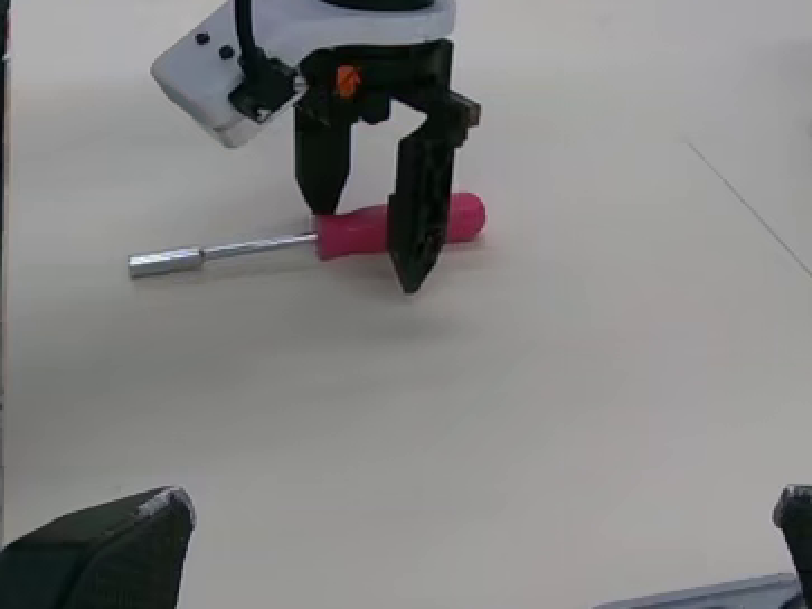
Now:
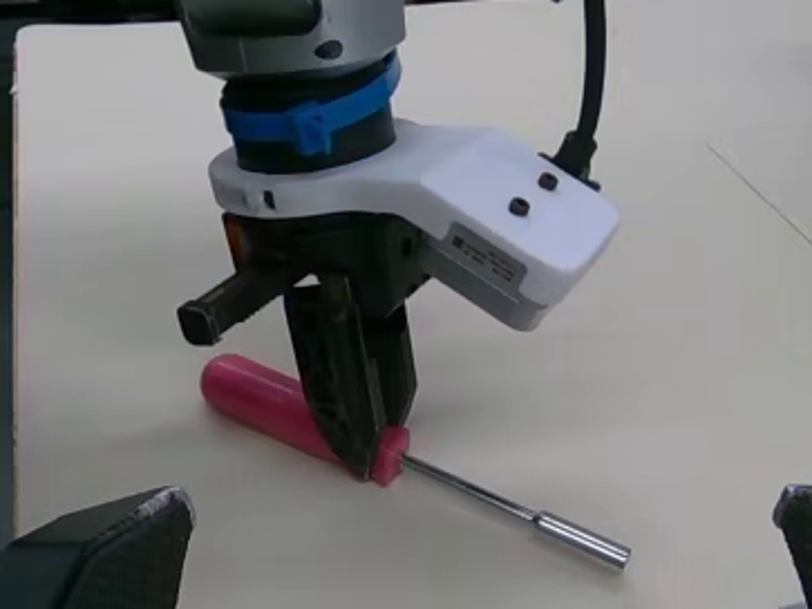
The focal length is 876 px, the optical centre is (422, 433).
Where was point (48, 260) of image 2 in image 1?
[36, 228]
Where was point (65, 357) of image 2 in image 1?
[52, 323]
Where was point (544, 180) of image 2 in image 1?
moved
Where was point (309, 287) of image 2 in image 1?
moved
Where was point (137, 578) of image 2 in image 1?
on the gripper
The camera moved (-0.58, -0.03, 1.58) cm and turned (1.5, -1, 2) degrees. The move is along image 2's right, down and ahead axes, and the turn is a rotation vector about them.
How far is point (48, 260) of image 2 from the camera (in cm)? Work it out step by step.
In image 1: (36, 228)
Lens distortion: small
Corrected for the turn = (36, 228) rotated by (-1.5, 1, -2) degrees = (50, 267)
Shift in y = 267 - 260 = 7 px, too small to triangulate
Estimated depth ≈ 41.5 cm
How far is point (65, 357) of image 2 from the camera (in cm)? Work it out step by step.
In image 1: (52, 323)
Lens distortion: small
Corrected for the turn = (52, 323) rotated by (-1.5, 1, -2) degrees = (68, 359)
Shift in x = 68 - 65 = 3 px, too small to triangulate
Estimated depth ≈ 36.7 cm
